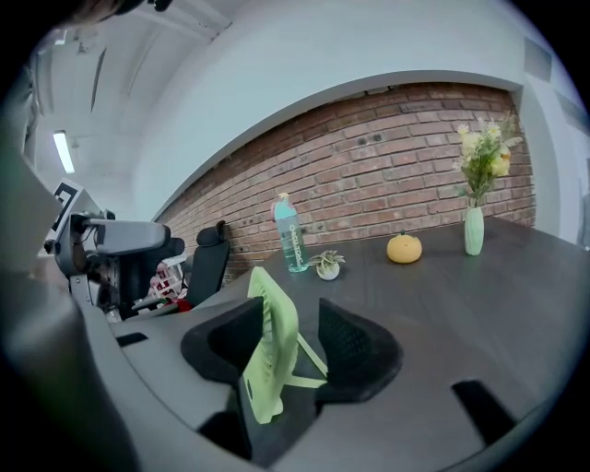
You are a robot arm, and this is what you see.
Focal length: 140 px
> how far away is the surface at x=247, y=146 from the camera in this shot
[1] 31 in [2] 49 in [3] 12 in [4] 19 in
1
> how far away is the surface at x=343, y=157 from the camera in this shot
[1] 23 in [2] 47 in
1
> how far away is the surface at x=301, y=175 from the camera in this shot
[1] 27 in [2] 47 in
1
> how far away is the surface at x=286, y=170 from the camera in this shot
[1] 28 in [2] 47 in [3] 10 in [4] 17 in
1
